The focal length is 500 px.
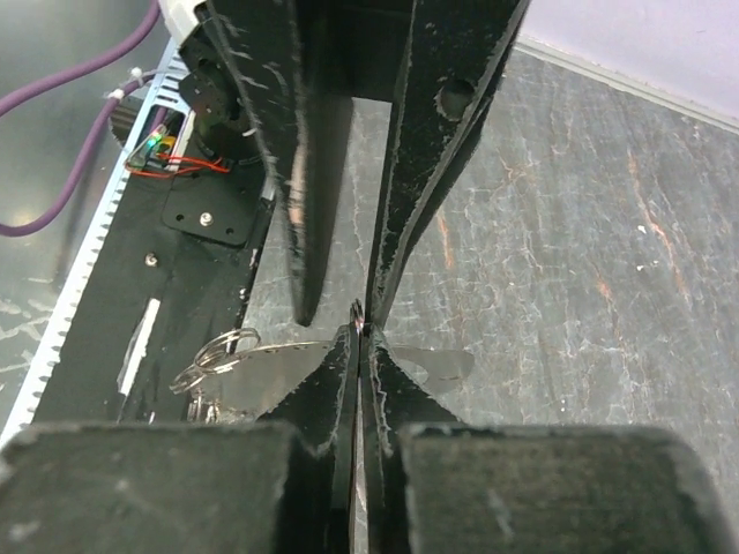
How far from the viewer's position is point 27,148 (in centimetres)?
38.6

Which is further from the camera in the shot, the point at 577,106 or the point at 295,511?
the point at 577,106

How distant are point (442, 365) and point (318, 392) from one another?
0.346 metres

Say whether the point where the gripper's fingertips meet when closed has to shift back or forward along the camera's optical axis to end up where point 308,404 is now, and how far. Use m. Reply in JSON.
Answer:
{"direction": "back", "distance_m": 0.063}

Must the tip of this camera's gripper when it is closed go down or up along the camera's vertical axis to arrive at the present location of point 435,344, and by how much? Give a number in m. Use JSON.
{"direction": "down", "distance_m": 0.041}

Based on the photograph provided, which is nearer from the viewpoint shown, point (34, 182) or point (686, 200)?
point (34, 182)

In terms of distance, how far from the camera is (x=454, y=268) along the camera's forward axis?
0.459 m

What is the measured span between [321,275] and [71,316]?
28.4 cm

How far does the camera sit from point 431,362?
0.424m

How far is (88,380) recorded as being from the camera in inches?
13.70

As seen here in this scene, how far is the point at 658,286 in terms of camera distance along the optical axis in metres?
0.519

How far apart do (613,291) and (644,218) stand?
0.105 m

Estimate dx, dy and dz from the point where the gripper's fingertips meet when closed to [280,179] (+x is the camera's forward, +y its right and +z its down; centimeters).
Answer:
(-2.1, -2.0, -4.2)

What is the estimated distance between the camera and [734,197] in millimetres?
593

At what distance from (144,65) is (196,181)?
126 mm

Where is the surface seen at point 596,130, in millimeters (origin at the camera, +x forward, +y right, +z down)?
(565, 257, -165)

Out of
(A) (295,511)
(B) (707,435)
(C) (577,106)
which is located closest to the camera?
(A) (295,511)

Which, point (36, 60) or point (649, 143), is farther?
point (649, 143)

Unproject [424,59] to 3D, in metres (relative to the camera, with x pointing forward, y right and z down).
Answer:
(0.101, 0.011, -0.044)

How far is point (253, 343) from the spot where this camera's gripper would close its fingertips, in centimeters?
25.7

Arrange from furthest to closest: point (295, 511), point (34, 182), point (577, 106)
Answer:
point (577, 106)
point (34, 182)
point (295, 511)

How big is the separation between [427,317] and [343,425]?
36.2cm

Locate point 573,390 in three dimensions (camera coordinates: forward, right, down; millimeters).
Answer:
(453, 185, 104)

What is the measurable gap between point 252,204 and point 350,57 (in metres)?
0.286

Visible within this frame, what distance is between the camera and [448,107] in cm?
10.8

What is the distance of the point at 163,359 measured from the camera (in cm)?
36.7

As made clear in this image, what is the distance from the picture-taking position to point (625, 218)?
1.757ft
